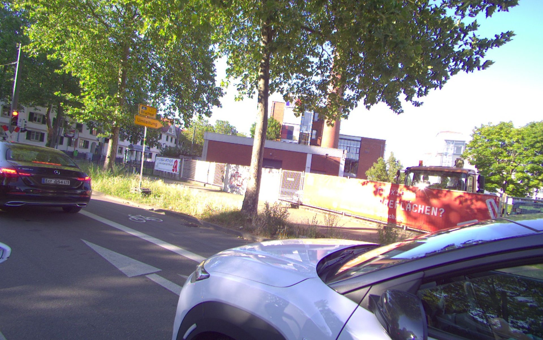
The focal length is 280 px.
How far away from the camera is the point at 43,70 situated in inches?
1039

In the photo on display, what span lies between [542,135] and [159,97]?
29.8m

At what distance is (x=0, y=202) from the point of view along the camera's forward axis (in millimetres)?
5017

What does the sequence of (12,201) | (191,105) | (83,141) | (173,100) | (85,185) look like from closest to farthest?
1. (12,201)
2. (85,185)
3. (191,105)
4. (173,100)
5. (83,141)

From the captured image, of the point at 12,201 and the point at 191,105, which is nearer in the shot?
the point at 12,201

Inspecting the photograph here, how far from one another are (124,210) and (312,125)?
57.6 m

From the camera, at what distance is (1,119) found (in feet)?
143

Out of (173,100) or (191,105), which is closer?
(191,105)

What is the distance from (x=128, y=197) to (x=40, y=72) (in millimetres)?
26179

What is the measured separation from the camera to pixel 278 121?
6313 cm

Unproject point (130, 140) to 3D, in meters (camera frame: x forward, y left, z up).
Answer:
(57.82, 29.46, 7.34)

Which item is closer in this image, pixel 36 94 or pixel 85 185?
pixel 85 185

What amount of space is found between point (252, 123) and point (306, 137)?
12.4 meters

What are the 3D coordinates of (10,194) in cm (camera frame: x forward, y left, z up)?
(506, 476, -29)

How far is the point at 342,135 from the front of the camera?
2468 inches

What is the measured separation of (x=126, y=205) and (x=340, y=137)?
190 feet

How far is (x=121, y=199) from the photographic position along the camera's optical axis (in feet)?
32.8

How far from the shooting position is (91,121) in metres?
15.7

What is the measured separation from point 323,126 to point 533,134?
35.4 meters

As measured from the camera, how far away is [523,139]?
2352cm

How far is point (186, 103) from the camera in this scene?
63.9ft

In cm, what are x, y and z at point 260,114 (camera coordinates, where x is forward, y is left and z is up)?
(808, 37, 174)

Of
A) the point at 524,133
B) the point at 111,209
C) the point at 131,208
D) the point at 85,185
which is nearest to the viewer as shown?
the point at 85,185
